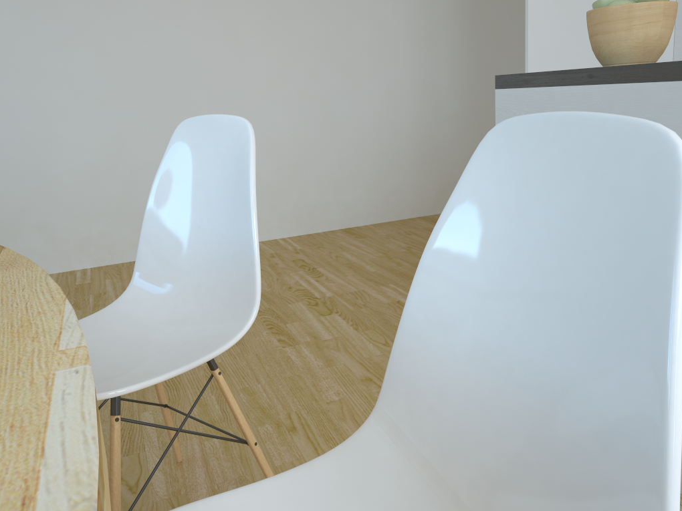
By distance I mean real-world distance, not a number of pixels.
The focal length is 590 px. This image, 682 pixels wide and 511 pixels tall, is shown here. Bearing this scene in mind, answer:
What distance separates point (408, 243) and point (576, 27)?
4.91 feet

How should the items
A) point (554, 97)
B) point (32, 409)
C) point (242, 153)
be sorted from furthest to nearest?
point (554, 97) > point (242, 153) > point (32, 409)

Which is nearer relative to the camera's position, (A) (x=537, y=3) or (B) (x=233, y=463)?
(B) (x=233, y=463)

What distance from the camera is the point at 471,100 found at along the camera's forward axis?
4.25 m

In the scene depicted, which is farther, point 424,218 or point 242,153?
point 424,218

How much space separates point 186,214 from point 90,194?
7.77 feet

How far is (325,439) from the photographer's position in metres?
1.66

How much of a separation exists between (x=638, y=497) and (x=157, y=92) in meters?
3.46

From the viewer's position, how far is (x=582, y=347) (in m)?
0.53

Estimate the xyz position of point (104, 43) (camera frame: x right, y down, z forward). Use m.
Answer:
(-1.33, -1.20, 3.27)

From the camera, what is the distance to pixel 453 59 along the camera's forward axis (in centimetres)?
412

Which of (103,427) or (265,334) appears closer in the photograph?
(103,427)

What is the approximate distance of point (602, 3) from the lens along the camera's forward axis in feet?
4.78

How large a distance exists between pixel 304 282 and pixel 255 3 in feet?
5.86

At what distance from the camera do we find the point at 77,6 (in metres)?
3.18

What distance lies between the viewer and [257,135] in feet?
12.2

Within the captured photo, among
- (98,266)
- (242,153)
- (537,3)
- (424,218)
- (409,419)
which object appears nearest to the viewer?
(409,419)

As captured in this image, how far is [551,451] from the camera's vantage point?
1.80 feet

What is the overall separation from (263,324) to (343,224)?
1.70 m

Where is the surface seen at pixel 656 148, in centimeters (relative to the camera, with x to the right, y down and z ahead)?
(25, -8, 46)

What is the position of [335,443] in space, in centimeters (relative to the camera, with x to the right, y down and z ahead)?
(-1, 51, 164)

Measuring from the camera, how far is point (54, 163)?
3.32 m

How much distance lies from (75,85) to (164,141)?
0.56 metres
